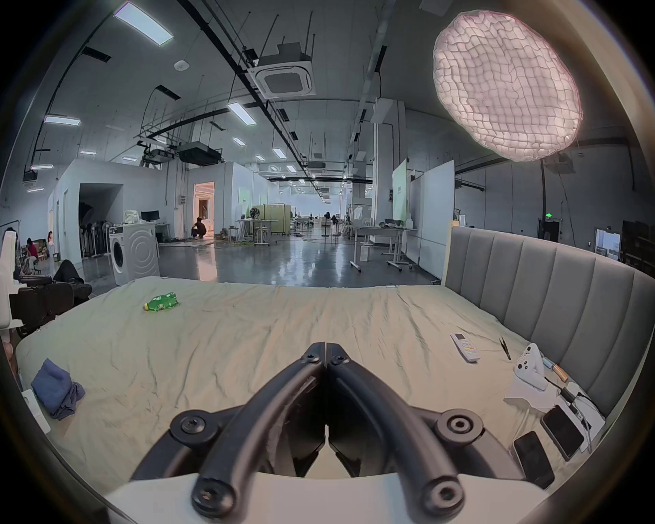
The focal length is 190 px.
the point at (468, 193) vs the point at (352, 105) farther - the point at (468, 193)
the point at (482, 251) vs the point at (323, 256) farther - the point at (323, 256)
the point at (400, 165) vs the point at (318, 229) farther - the point at (318, 229)
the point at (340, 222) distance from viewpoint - 6.8 m
